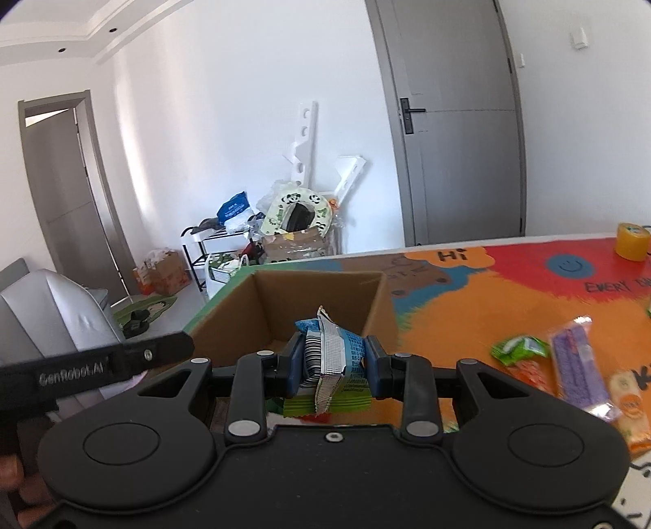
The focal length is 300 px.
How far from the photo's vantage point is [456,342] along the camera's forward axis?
1.056 feet

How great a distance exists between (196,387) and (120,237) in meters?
2.89

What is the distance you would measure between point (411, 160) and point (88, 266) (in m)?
2.83

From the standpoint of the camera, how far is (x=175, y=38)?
61.72 inches

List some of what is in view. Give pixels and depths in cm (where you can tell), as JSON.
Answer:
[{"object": "yellow tape roll", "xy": [632, 241]}, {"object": "box", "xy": [284, 301], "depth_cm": 33.9}, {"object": "green packet", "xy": [520, 349], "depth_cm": 25.5}]

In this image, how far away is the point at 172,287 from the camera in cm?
230.9

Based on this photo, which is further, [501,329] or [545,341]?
[501,329]

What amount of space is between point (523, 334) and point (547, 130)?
151.8 cm

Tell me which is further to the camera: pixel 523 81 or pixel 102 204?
pixel 102 204

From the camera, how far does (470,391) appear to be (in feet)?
0.23

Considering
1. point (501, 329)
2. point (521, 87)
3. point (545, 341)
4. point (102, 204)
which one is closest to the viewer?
point (545, 341)

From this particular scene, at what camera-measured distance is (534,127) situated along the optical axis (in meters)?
1.36

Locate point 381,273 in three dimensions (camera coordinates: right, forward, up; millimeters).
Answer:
(44, 288, -4)

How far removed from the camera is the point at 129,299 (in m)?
2.41

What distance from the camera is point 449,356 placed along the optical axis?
30.6cm

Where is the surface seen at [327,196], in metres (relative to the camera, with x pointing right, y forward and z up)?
(-0.044, 1.824, 0.445)

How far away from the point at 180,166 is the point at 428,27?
2026 mm

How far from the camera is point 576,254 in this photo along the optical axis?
0.42m
